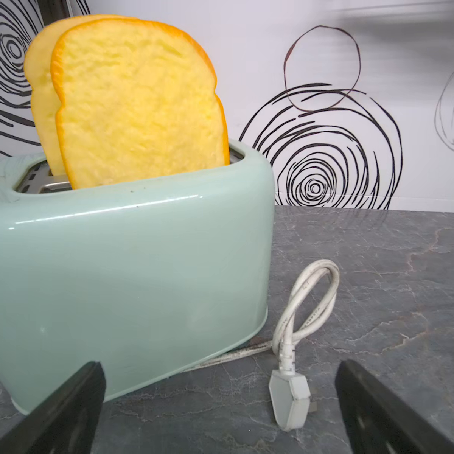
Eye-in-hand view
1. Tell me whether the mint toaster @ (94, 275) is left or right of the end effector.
left
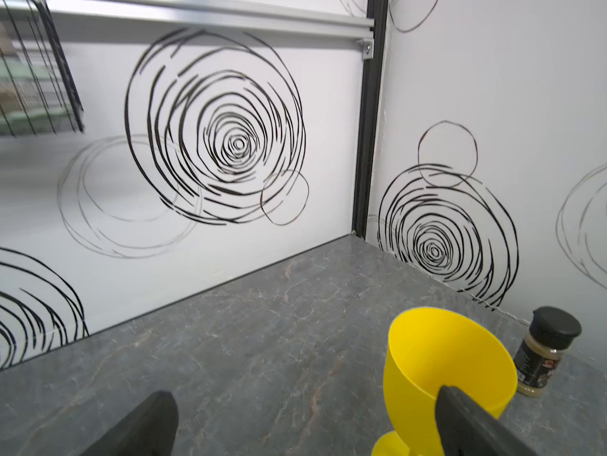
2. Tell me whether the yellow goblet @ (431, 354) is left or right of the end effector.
right
